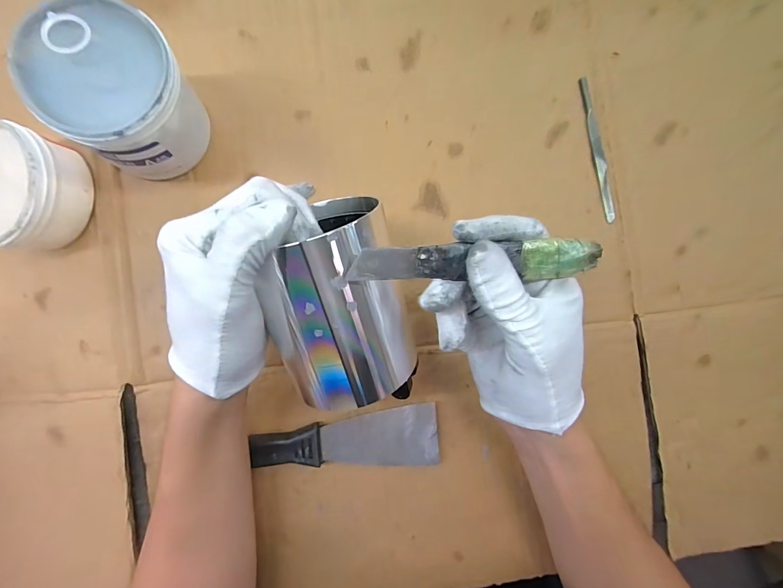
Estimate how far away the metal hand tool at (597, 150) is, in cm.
30.9
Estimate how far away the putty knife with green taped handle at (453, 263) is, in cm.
19.3
